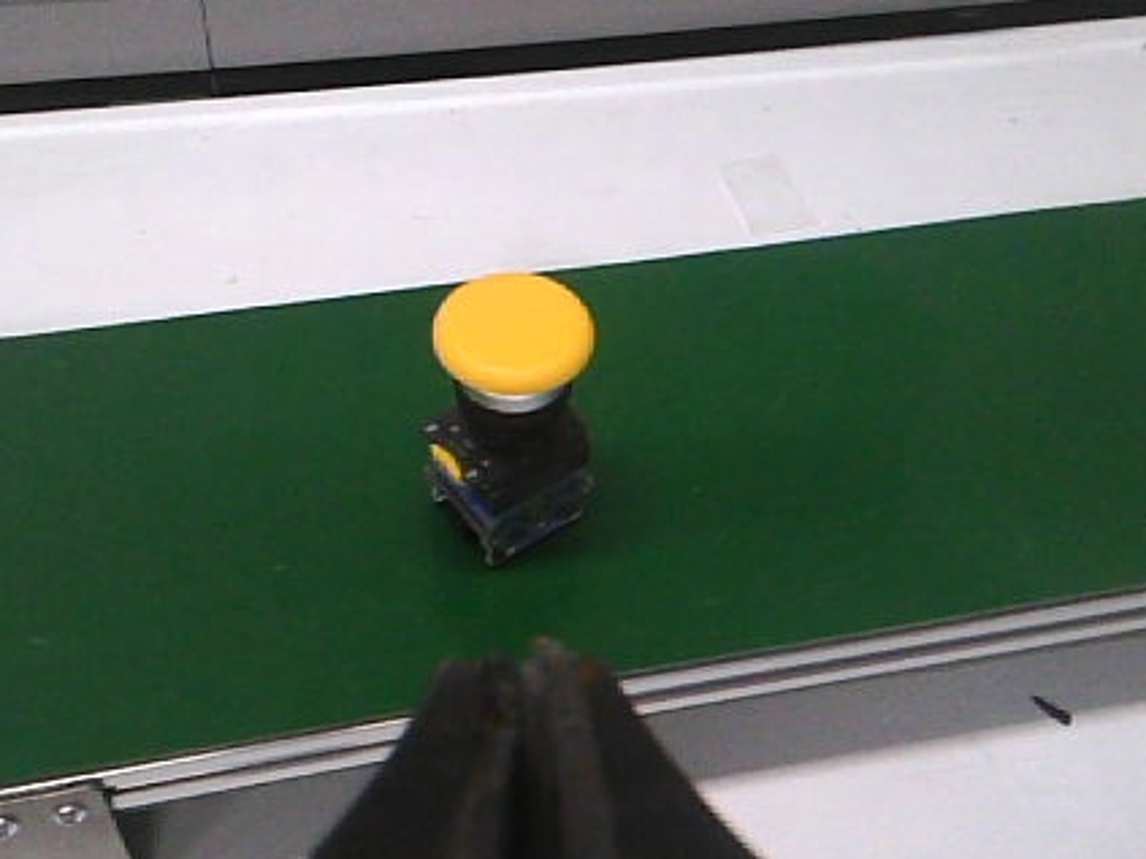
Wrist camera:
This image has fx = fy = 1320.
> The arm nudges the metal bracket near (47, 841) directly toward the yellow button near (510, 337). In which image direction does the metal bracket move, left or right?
right
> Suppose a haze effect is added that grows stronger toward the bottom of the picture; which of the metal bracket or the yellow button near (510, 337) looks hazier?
the metal bracket
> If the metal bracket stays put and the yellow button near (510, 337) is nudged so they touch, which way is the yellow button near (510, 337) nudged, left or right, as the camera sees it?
left
